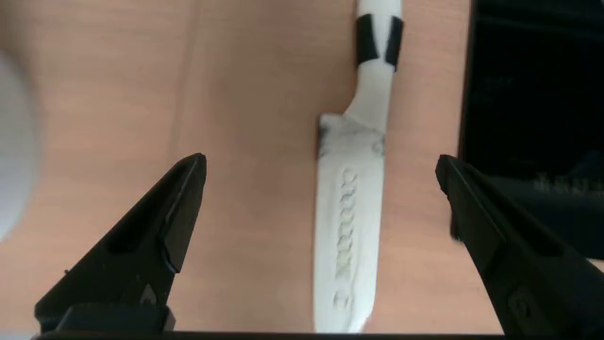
Operator: What distance separates the point at [363, 30] from the camera?
Robot: Approx. 225 millimeters.
Operator: Find the distance between the point at [595, 166] and the knife at [349, 227].
Robot: Approx. 202 millimeters.
Operator: So how far away from us is the knife at [349, 227] in this picture?
Robot: Approx. 212 millimeters.
Operator: Could you estimate how far the point at [583, 42] is from the camera?
Robot: Approx. 242 millimeters.
